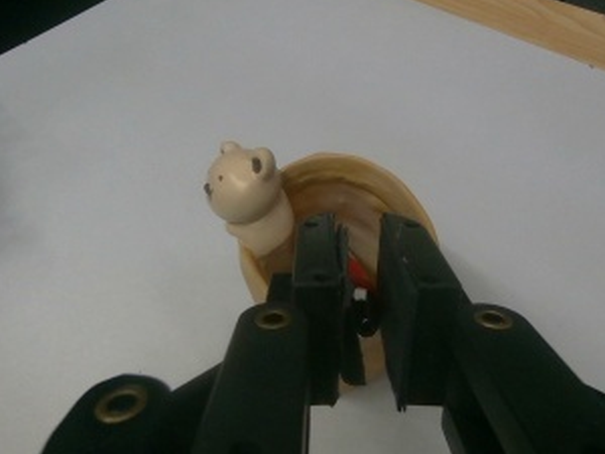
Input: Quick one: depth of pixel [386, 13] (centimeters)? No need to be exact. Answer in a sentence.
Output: The estimated depth of pixel [386, 13] from the camera is 36 cm.
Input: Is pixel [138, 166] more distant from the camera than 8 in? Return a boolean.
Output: True
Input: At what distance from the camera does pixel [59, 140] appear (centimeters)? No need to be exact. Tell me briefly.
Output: The camera sees pixel [59, 140] at a depth of 33 cm.
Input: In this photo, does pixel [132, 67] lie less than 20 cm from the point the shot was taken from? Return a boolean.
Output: False
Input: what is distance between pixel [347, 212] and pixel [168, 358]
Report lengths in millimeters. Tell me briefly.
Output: The estimated distance from pixel [168, 358] to pixel [347, 212] is 115 mm.
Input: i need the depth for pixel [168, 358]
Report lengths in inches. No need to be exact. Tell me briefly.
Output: Pixel [168, 358] lies at roughly 9 in from the camera.
